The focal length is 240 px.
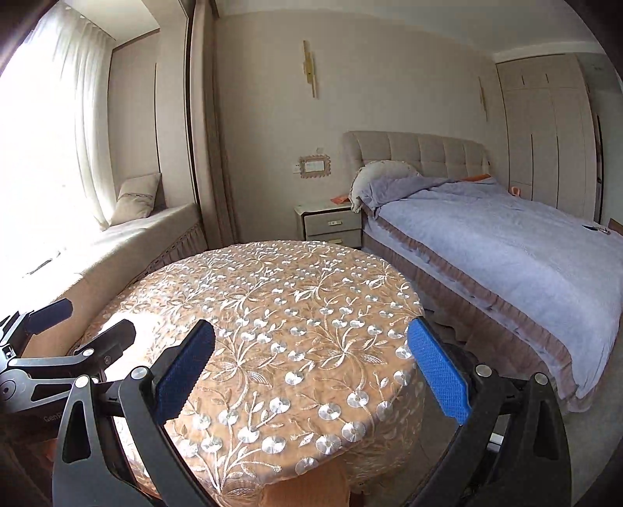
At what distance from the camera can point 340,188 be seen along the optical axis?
2.10 metres

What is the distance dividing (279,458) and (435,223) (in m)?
1.18

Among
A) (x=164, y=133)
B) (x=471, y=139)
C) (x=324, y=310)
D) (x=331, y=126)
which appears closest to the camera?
(x=324, y=310)

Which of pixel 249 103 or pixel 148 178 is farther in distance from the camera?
pixel 249 103

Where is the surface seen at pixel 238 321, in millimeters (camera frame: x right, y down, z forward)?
(-132, 118, 408)

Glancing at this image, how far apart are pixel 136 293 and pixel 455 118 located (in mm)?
3100

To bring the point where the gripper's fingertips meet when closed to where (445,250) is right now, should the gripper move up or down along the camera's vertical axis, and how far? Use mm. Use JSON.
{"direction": "up", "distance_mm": 61}

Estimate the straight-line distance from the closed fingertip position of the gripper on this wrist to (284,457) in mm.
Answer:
168

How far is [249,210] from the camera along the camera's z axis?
2006mm

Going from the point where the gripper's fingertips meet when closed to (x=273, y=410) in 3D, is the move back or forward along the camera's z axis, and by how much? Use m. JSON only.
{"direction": "forward", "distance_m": 0.104}

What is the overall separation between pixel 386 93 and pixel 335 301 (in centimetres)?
227.1

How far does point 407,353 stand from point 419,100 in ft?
8.46

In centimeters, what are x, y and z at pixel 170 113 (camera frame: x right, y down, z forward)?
(-99.3, -99.9, 125.3)

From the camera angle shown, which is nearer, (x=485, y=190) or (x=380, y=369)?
(x=380, y=369)

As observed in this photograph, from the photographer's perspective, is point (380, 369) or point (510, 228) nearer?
point (380, 369)

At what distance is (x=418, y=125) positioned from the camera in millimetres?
2011

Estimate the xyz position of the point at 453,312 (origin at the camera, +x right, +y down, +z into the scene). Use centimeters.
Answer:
(65.5, 26.1, 94.2)

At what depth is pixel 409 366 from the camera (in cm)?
27.0

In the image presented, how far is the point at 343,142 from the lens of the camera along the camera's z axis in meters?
1.93

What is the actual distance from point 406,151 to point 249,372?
2.27 metres

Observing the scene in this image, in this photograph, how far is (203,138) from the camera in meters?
1.33

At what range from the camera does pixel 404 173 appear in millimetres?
1784

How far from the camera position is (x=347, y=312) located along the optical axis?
40.9cm

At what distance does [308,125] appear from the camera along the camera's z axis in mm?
1857

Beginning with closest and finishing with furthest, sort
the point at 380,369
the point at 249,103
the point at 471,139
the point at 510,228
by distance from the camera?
the point at 380,369
the point at 510,228
the point at 249,103
the point at 471,139

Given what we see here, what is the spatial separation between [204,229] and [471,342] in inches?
67.32

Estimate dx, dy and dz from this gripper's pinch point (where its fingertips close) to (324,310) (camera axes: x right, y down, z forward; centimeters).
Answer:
(2.2, 6.0, 29.2)
